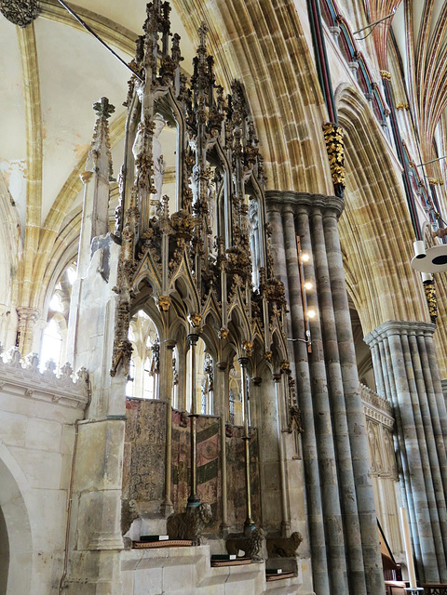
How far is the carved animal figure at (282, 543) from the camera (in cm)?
640.6
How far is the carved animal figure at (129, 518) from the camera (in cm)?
482.8
